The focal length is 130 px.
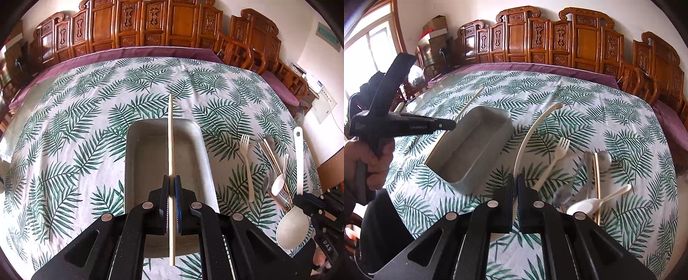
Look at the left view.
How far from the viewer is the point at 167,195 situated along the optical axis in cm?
9.2

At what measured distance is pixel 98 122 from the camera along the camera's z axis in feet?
0.909

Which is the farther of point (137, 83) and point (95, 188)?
point (137, 83)

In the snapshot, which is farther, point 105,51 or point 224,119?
point 105,51

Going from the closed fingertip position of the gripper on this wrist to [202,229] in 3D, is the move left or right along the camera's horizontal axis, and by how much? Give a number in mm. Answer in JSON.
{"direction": "right", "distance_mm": 17}

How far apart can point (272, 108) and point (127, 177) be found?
550 millimetres

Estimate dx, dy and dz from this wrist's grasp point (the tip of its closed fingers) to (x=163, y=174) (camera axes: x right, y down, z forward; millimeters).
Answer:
(-14, 14, 100)

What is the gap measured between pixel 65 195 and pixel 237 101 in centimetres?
52.0

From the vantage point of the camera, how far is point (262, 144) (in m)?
0.286

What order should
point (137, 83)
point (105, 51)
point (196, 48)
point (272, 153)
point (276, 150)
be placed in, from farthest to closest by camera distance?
point (196, 48) > point (105, 51) > point (137, 83) > point (276, 150) > point (272, 153)

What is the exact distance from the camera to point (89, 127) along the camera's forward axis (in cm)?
26.8

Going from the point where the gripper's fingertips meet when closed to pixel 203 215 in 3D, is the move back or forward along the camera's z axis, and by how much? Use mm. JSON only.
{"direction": "back", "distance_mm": 59}

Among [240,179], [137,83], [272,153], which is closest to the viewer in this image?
[240,179]

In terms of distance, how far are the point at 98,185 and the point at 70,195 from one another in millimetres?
69

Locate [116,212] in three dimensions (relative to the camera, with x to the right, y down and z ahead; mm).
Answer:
(-92, 109, 187)

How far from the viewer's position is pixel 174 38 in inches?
34.31

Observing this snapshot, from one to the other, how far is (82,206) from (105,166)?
9.1 cm

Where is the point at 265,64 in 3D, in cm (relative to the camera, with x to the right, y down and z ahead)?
(59.2, -51.8, 55.5)

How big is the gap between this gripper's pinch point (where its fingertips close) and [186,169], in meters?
0.112

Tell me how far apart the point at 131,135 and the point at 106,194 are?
11.2 cm

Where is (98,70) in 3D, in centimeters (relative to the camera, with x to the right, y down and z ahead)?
(-29.9, -30.9, 41.1)

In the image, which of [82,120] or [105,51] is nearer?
[82,120]

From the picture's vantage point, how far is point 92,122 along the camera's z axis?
275 millimetres

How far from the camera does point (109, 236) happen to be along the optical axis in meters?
0.053

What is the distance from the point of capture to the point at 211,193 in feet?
0.580

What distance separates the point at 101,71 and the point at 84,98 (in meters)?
0.168

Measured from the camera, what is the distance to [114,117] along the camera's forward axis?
0.942 feet
